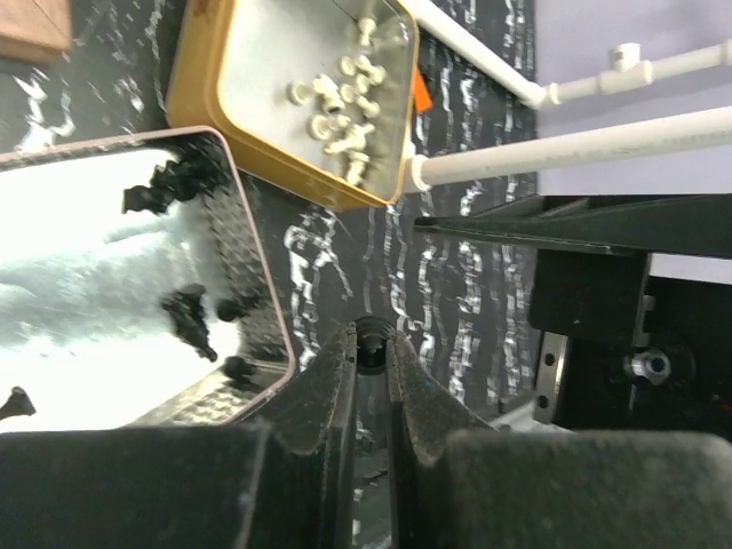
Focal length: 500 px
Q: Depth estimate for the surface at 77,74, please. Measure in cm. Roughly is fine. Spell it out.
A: twenty-nine centimetres
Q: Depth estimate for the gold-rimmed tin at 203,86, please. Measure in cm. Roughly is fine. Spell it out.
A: thirty centimetres
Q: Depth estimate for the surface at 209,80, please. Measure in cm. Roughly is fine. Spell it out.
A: thirty centimetres
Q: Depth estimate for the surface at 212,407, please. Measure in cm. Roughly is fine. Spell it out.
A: thirty-three centimetres
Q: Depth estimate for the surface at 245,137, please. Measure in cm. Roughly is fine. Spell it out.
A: thirty-one centimetres
